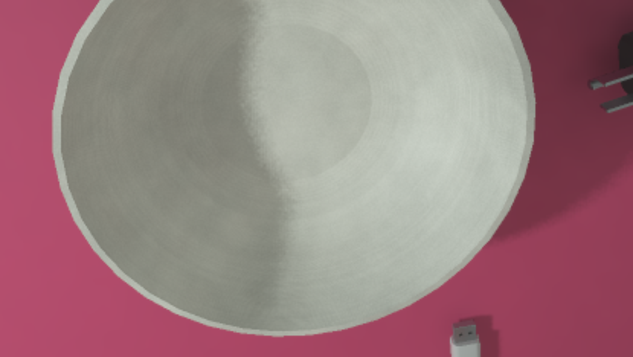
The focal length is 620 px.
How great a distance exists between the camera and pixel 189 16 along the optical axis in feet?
0.78

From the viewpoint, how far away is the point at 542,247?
33.7cm

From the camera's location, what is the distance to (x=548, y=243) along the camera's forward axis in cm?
33.6

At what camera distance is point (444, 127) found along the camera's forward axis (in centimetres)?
26.8

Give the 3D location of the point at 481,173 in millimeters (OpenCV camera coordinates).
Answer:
(67, -2, 260)

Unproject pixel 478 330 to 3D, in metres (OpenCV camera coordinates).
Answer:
(0.093, 0.088, 0.364)

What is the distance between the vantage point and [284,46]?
0.851 ft

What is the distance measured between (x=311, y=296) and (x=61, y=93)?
0.14m

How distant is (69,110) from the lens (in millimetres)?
214

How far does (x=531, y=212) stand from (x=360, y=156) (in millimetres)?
99

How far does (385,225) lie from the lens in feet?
0.95

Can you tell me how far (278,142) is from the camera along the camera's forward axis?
0.28m

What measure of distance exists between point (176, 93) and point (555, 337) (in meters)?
0.26
